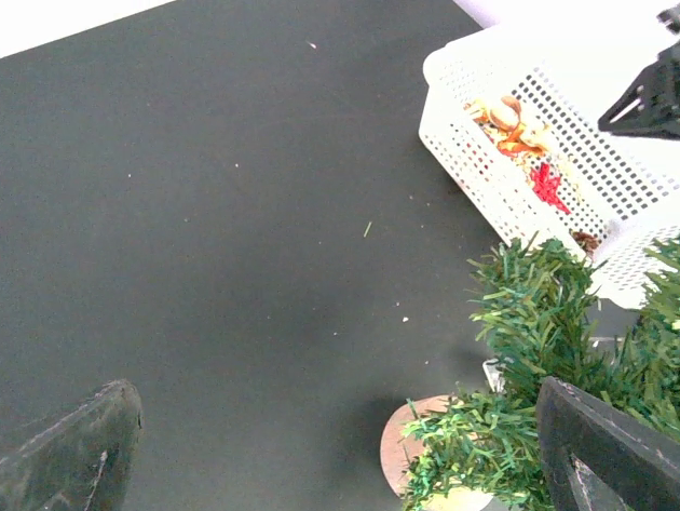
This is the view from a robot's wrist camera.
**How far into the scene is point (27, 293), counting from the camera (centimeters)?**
roughly 34.7cm

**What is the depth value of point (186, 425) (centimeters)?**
roughly 34.4cm

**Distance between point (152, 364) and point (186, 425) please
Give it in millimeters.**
roughly 58mm

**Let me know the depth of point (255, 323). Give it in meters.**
roughly 0.395m

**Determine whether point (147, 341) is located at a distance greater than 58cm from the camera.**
no

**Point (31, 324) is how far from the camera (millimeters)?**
roughly 339mm

